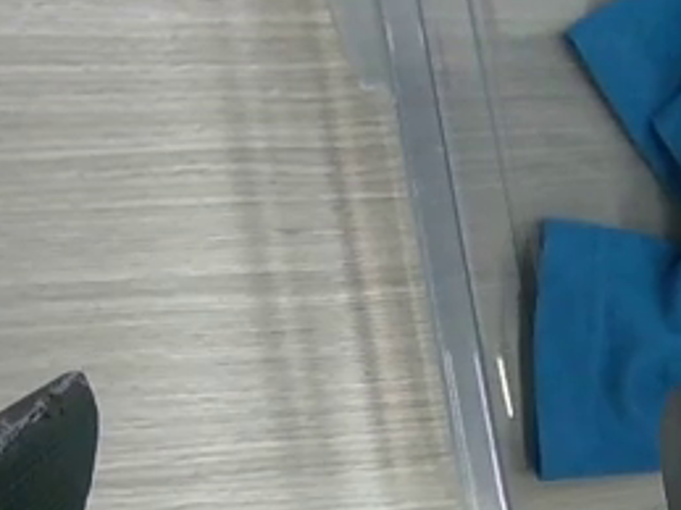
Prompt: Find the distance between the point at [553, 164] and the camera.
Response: About 39.5 cm.

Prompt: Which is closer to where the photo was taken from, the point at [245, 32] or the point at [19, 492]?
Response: The point at [19, 492], I think.

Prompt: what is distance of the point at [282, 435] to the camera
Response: 36.6 cm or so.

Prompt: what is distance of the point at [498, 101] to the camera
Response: 39.5 cm or so.

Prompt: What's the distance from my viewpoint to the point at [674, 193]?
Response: The depth is 39.5 cm.

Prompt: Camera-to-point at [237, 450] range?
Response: That's 36.3 cm.

